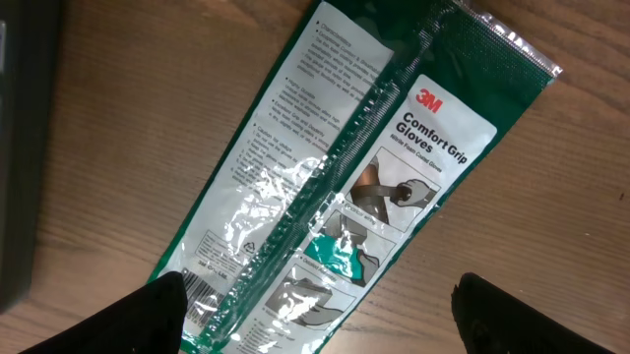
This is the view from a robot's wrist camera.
Measured horizontally, which is nearer the right border of the photo: the barcode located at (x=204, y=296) or the package?
A. the package
B. the barcode
A
If the picture loses rows of pixels from its bottom, does the package outlast the barcode?
A. no
B. yes
B
If the photo were rotated a quarter turn clockwise, would the barcode end up nearer the top or bottom?
A. top
B. bottom
A
After a vertical cut through the gripper's center, which piece, left or right, should I keep to get rid of the package?
A. right
B. left
B
